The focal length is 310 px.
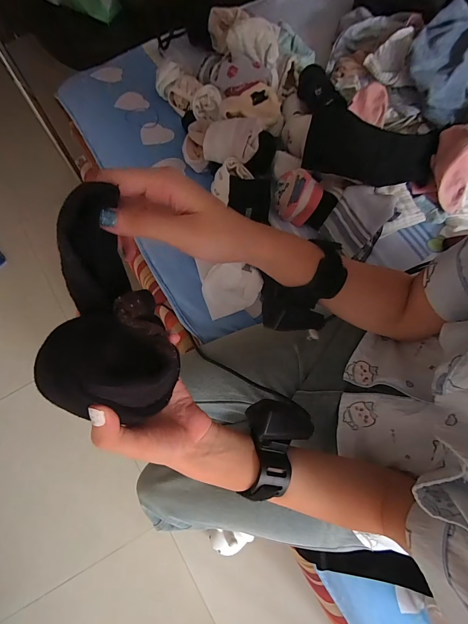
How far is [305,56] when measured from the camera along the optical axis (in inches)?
25.63

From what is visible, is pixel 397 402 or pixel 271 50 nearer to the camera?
pixel 397 402

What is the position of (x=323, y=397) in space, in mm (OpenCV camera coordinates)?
(114, 114, 389)

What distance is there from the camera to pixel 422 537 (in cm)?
23.7

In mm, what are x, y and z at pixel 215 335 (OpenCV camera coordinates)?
(-31, 44, 511)

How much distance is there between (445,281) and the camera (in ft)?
0.983

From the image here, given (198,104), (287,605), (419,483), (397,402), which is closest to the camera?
(419,483)

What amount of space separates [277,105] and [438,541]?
2.025ft

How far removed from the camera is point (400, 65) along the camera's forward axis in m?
0.600

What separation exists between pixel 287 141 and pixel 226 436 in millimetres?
530

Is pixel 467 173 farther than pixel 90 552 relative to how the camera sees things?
No

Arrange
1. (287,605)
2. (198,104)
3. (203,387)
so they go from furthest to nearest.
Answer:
(287,605)
(198,104)
(203,387)

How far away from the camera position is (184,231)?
0.222 meters

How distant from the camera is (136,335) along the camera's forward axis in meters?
0.202

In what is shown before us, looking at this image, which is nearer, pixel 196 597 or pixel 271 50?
pixel 271 50

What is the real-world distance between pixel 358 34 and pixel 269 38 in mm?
225

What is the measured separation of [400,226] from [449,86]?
9.42 inches

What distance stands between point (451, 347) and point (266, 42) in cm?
56.0

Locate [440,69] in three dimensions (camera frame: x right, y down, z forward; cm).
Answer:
(34.4, -39.7, 56.9)

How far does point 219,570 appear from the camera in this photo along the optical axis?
0.820 m

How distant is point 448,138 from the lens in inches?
21.40

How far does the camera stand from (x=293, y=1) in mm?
821

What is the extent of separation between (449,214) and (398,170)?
0.383 feet
